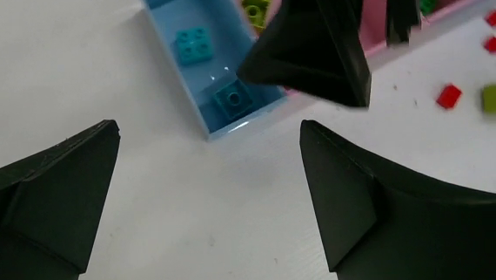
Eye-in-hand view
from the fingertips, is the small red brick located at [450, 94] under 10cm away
nope
